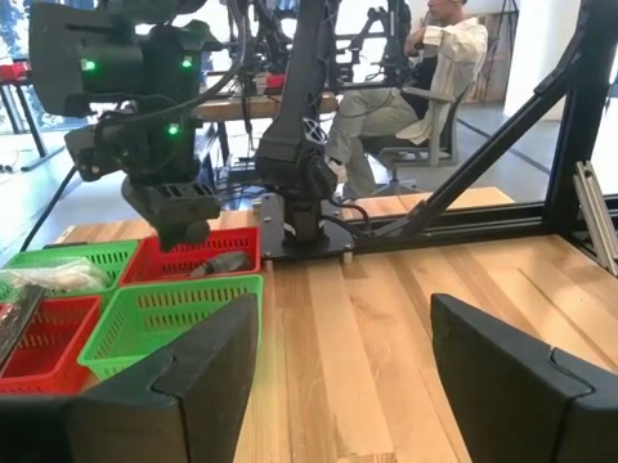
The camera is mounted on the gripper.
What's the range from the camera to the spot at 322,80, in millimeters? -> 512
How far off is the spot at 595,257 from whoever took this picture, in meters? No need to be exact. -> 0.52
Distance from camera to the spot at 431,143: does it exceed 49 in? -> Yes.
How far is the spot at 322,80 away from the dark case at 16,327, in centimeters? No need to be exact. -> 42
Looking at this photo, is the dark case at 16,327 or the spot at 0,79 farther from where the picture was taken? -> spot at 0,79
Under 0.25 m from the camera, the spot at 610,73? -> No.
